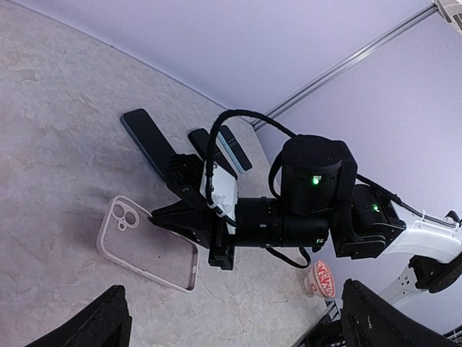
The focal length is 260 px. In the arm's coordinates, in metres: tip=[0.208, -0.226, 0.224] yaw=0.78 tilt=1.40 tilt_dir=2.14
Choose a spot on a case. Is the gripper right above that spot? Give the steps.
Case: at (154, 252)
Where the gripper would land: (70, 331)
Error right in the image ≈ 0.062 m
Error up in the image ≈ 0.118 m
Image right, in the arm's axes = (cos(yaw), sin(yaw)) = (cos(0.78), sin(0.78)) = (0.711, 0.703)
Image up, in the arm's axes = (-sin(yaw), cos(yaw)) = (-0.703, 0.711)
Move = error right * image right + error up * image up = 0.062 * (0.711, 0.703) + 0.118 * (-0.703, 0.711) = (-0.039, 0.127) m
Goal = tip + move = (0.208, -0.226) + (-0.039, 0.127) = (0.169, -0.099) m
Distance to move = sqrt((-0.039)^2 + 0.127^2) = 0.133 m
Lined up (within 0.02 m)? 0.133 >= 0.02, so no
